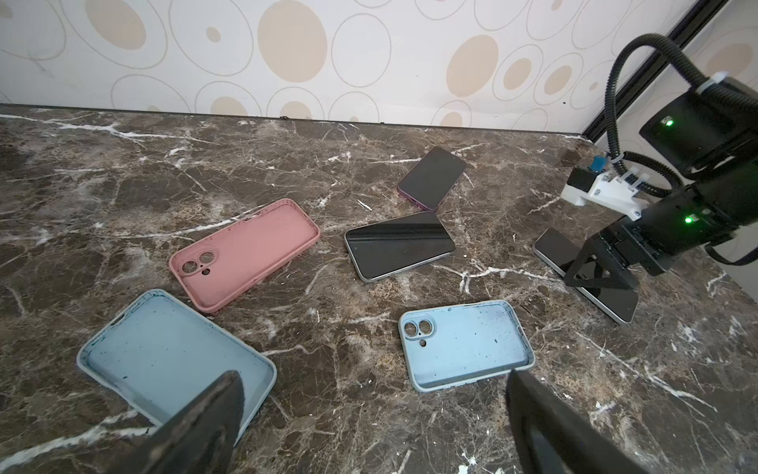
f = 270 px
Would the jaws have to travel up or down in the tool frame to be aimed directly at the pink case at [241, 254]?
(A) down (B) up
A
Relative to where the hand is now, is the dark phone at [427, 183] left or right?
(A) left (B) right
B
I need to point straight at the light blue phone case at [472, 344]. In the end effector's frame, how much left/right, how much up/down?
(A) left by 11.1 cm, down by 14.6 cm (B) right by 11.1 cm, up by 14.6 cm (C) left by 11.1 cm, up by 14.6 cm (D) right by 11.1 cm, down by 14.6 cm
D
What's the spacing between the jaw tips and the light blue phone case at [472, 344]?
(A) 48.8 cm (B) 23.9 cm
B
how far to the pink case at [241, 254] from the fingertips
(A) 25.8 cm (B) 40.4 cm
A
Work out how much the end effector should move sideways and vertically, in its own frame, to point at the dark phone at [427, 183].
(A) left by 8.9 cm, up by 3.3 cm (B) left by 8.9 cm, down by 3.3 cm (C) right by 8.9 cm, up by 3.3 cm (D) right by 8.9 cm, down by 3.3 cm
D
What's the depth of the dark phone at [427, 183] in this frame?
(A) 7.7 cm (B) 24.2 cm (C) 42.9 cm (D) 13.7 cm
C
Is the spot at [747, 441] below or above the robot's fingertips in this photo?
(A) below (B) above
A
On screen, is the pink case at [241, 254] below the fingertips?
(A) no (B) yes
A
